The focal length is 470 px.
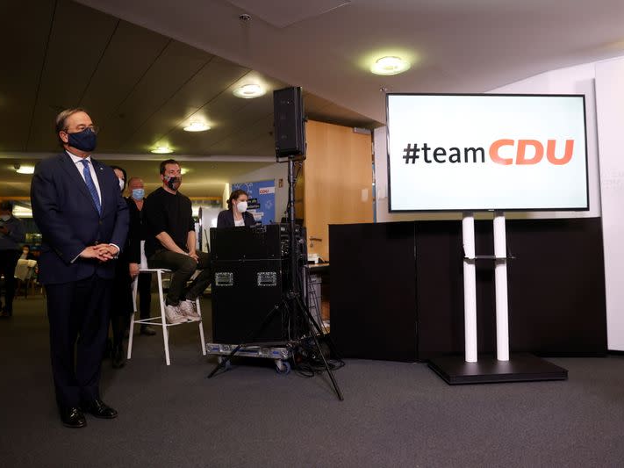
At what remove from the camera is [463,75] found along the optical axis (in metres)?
4.80

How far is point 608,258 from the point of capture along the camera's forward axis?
389 cm

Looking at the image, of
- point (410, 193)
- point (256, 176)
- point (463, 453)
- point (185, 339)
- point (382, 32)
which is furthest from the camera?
point (256, 176)

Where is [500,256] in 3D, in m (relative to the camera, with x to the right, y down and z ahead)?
(1.28, 0.16, 3.23)

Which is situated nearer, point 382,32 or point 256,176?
point 382,32

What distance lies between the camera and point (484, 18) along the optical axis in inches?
140

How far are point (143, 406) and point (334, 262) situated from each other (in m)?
1.76

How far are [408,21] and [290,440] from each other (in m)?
3.12

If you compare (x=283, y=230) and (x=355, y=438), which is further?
(x=283, y=230)

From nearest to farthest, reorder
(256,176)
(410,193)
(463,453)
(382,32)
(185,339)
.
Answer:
1. (463,453)
2. (410,193)
3. (382,32)
4. (185,339)
5. (256,176)

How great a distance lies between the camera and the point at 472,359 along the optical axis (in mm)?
3222

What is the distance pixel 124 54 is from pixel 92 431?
326 cm

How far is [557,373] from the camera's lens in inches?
117

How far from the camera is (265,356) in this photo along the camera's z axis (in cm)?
321

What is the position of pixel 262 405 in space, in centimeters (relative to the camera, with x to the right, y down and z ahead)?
(-27, 93, 256)

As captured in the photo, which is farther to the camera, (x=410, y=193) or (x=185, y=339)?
(x=185, y=339)

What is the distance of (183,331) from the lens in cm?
515

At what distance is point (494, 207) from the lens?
3.22m

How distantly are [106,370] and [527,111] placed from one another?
11.5 ft

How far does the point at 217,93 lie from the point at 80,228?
3.44 m

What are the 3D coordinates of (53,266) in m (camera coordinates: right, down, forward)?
(-1.25, 0.16, 2.24)

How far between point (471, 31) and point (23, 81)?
4352 millimetres

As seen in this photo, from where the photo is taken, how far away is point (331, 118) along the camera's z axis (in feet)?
21.0
